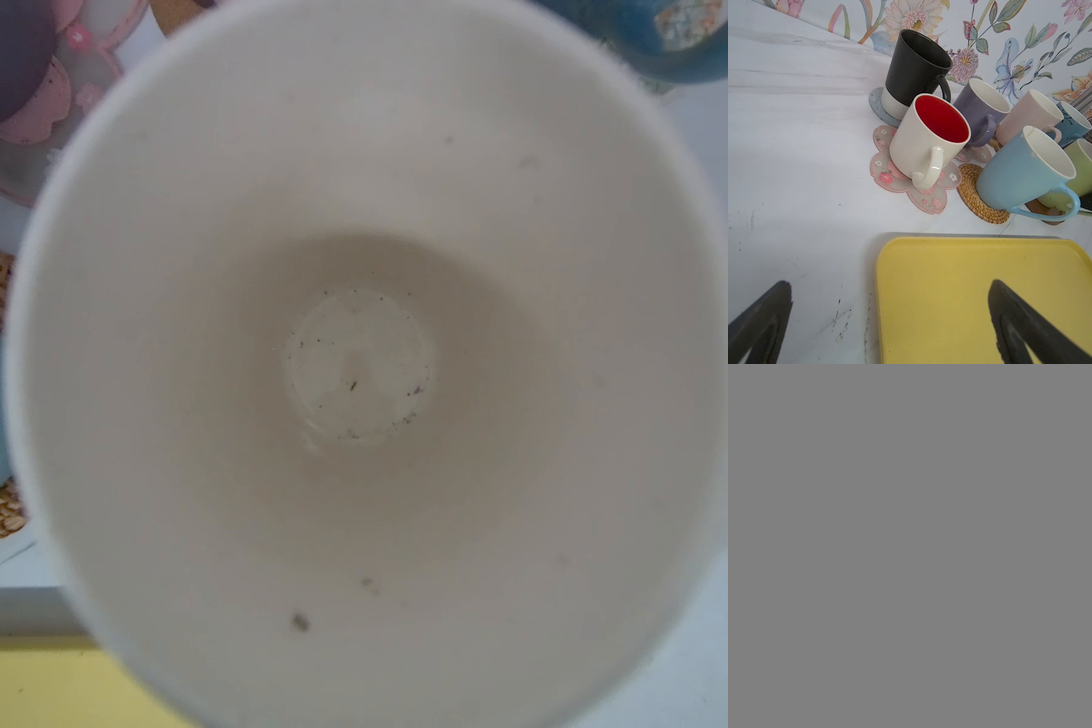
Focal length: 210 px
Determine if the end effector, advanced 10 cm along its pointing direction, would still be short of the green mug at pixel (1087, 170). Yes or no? yes
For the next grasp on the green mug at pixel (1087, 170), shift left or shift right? Pretty sure it's right.
